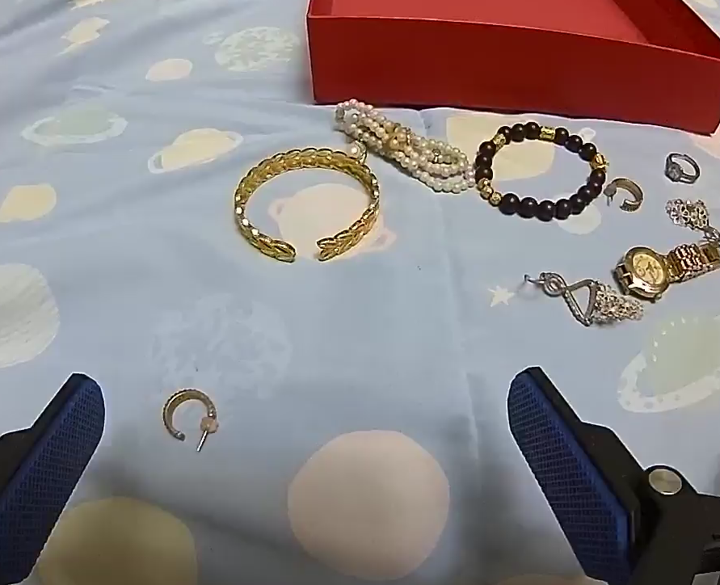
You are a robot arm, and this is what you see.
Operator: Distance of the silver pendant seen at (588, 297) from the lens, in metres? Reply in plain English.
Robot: The silver pendant seen at (588, 297) sits 0.178m from the camera.
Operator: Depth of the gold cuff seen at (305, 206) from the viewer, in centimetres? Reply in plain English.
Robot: In this image, the depth of the gold cuff seen at (305, 206) is roughly 20.1cm.
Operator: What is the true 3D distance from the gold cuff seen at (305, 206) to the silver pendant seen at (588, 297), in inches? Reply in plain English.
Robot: The segment joining the gold cuff seen at (305, 206) and the silver pendant seen at (588, 297) has a length of 4.6in.
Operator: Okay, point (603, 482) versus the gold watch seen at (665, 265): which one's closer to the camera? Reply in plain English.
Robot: Between point (603, 482) and the gold watch seen at (665, 265), the one closer to the camera is point (603, 482).
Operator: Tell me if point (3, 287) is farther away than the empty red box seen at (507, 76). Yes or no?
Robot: no
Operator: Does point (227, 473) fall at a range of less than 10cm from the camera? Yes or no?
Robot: no
